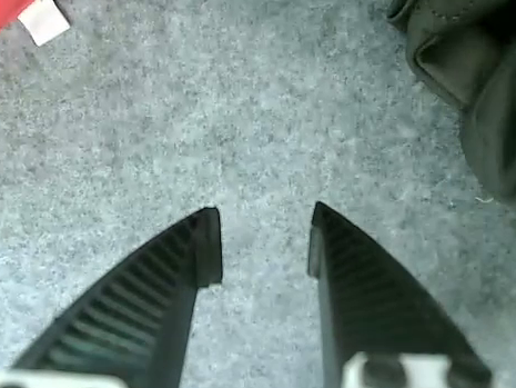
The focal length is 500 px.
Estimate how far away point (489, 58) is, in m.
0.160
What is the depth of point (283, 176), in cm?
19.7
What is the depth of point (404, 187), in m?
0.200
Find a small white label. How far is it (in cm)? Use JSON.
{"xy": [43, 20], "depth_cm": 17.3}
